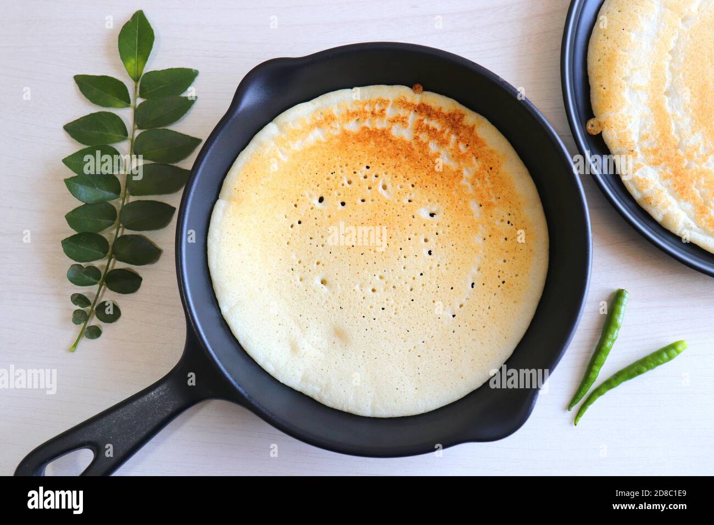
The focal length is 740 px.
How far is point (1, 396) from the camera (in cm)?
37.2
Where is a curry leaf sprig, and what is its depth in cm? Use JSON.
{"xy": [122, 173], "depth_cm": 37.5}
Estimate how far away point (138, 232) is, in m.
0.375
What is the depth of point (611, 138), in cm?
35.7
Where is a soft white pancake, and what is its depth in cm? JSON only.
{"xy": [388, 268], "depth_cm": 35.1}
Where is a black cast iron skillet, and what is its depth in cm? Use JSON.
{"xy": [265, 390], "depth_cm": 34.5}
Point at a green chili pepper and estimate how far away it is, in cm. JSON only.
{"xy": [603, 345], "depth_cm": 36.2}
